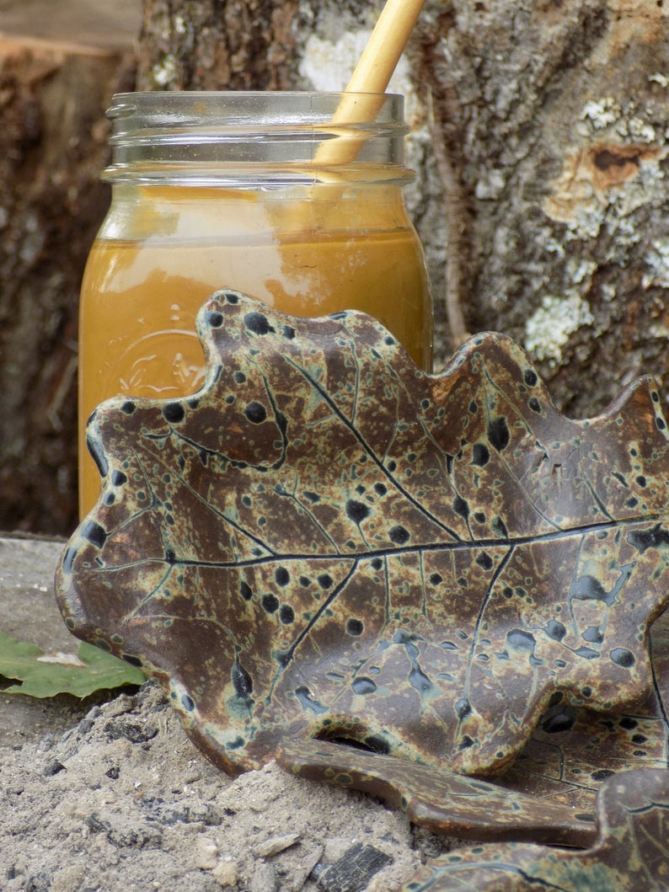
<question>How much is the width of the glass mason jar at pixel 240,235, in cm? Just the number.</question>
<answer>8.8</answer>
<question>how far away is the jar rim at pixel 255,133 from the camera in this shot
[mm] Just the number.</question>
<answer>365</answer>
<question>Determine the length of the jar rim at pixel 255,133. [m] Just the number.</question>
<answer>0.070</answer>
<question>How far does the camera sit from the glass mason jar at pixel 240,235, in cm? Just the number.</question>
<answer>36.3</answer>
